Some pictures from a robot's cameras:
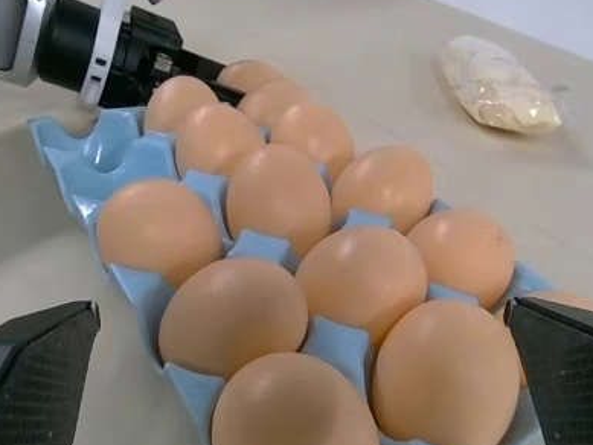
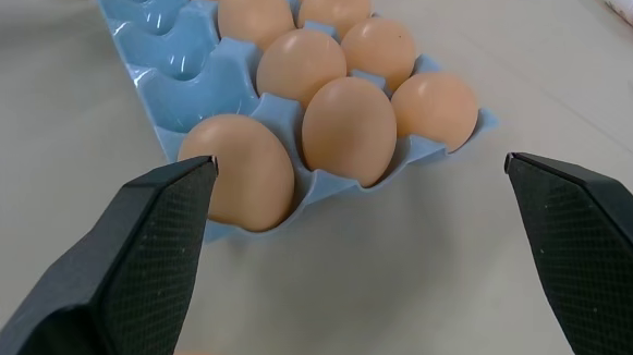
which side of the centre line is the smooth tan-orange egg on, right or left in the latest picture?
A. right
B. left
A
